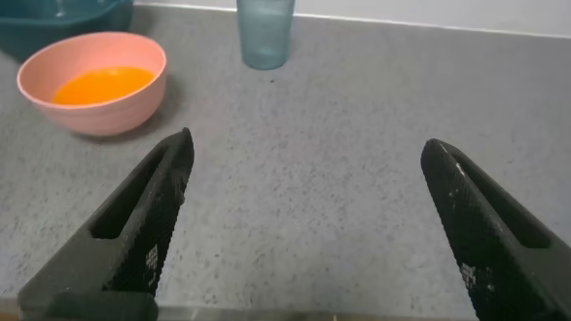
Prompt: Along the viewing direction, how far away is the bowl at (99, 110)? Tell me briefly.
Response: The distance from the camera to the bowl at (99, 110) is 300 millimetres.

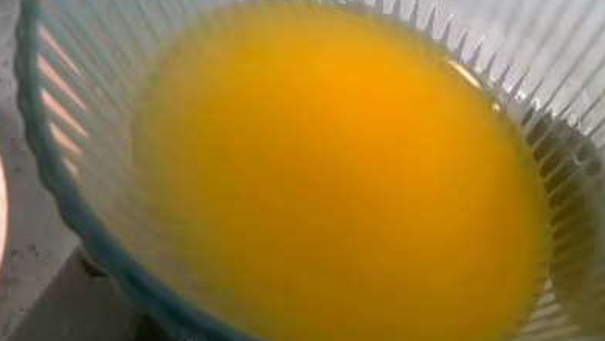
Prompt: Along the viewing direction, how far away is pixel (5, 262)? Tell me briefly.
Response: The distance from the camera to pixel (5, 262) is 199 millimetres.

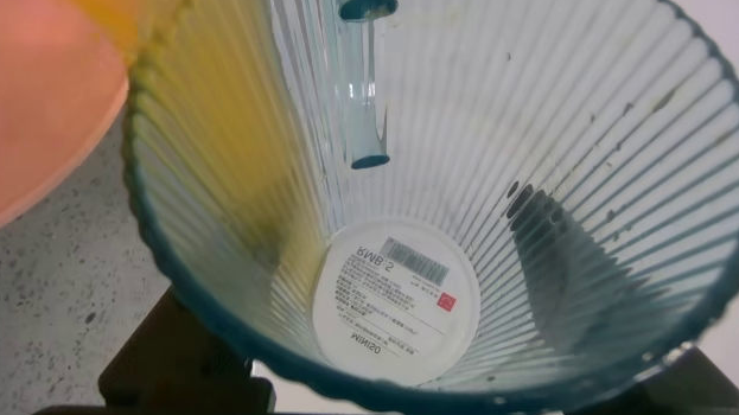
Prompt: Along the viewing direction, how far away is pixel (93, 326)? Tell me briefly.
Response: The distance from the camera to pixel (93, 326) is 210 millimetres.

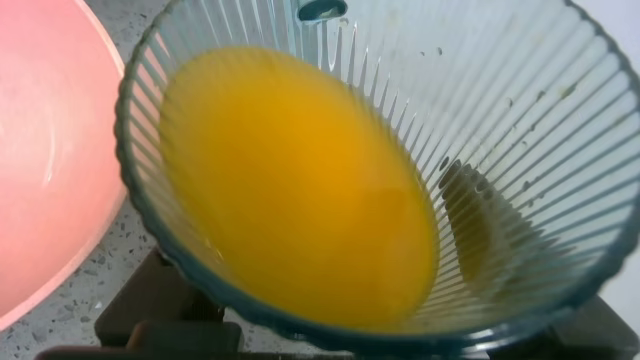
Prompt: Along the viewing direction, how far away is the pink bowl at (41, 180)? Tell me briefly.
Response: The distance from the camera to the pink bowl at (41, 180) is 129 millimetres.

